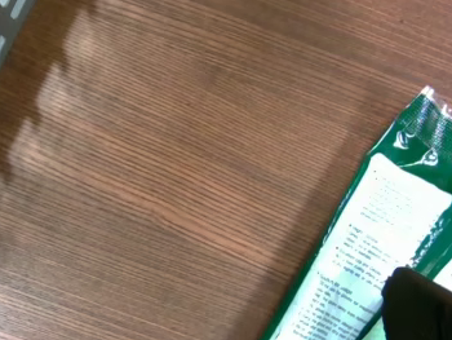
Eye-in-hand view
distance from fingertips to the packet: 23 cm
